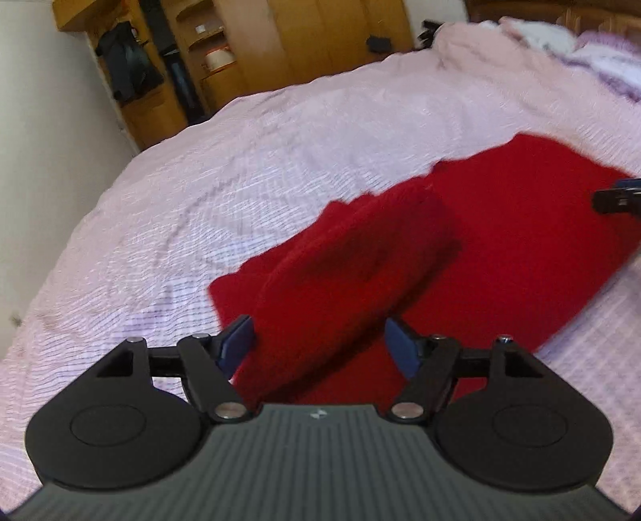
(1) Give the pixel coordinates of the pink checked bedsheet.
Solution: (x=280, y=168)
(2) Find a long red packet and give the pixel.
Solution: Long red packet not found.
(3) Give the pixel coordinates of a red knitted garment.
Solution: (x=520, y=248)
